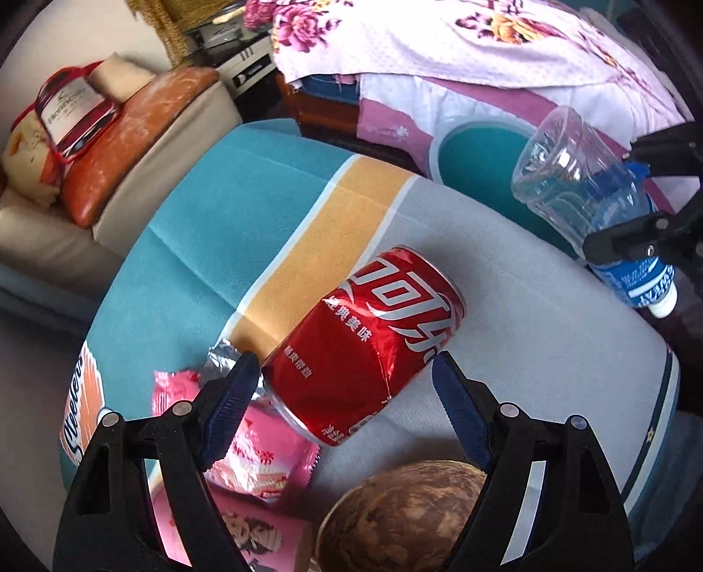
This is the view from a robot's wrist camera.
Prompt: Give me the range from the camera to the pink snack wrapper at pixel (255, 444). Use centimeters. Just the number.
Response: 11.2

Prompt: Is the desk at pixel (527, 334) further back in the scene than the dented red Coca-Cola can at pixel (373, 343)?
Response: Yes.

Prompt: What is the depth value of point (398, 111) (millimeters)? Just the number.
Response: 458

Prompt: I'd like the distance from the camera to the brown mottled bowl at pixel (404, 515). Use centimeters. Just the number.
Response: 11.8

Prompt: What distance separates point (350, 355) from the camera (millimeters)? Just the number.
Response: 109

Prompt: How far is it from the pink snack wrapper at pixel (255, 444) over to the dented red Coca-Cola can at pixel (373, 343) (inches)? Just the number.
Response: 3.1

